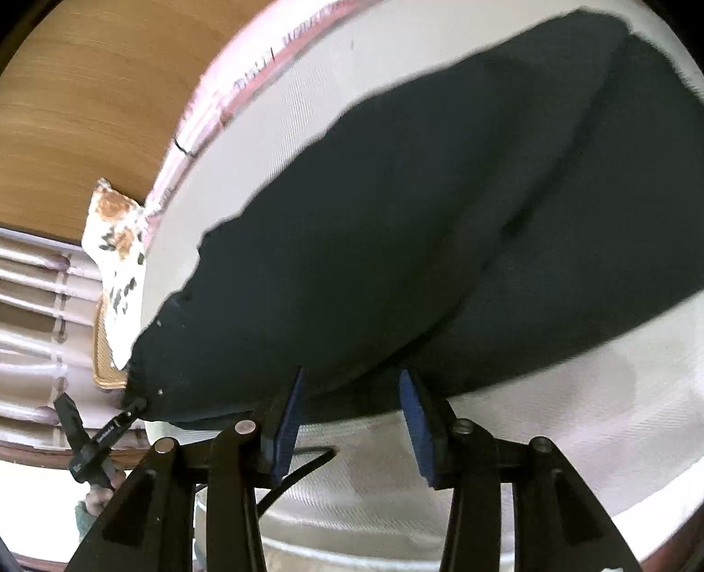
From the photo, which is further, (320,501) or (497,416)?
(320,501)

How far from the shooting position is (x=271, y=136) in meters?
0.31

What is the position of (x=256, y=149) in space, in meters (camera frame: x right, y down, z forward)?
(-0.127, -0.186, 0.330)

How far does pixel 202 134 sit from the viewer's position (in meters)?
0.44

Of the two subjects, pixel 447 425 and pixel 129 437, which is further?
pixel 129 437

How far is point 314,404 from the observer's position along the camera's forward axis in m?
0.17

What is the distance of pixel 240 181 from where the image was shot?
33.4 cm

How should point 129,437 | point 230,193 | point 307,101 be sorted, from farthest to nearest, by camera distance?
1. point 129,437
2. point 230,193
3. point 307,101

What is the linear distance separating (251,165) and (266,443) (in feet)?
1.14

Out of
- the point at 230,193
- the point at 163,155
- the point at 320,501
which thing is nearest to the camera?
the point at 320,501

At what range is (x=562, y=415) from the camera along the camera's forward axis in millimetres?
87

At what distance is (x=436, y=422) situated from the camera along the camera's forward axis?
7.5 centimetres

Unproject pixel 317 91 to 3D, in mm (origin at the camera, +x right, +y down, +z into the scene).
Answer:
(-41, -237, 279)

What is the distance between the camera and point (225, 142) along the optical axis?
0.42 meters

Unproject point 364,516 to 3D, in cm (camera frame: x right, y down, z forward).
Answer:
(0.9, 14.7, 13.4)

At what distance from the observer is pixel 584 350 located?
0.09 m

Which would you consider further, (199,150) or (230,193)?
(199,150)

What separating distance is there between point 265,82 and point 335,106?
25.1cm

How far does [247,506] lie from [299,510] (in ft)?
0.58

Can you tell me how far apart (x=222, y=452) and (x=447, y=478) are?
6.2 cm

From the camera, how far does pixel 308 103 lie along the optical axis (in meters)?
0.28

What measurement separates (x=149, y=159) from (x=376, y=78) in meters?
0.78

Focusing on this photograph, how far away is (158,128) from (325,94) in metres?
0.61
